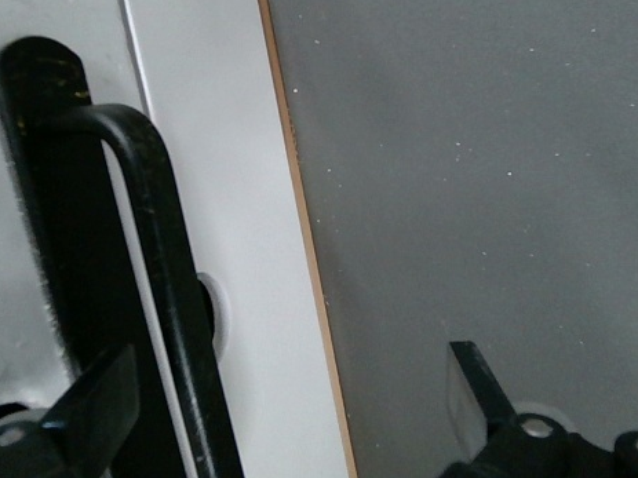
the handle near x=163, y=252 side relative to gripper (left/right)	Left.
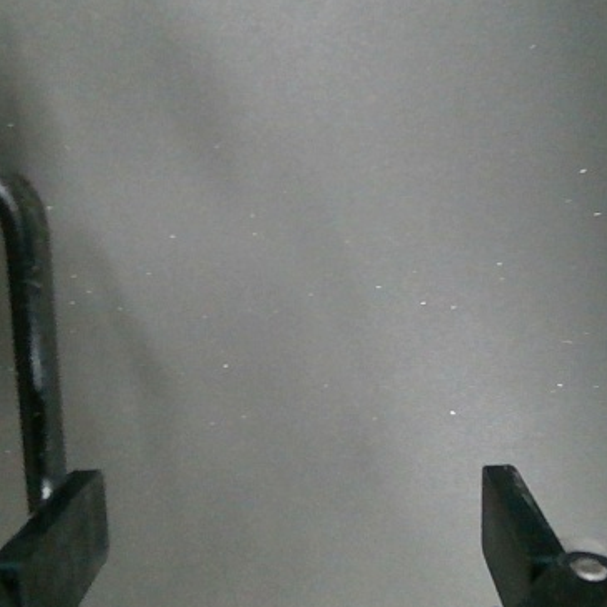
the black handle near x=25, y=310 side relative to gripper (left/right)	Left.
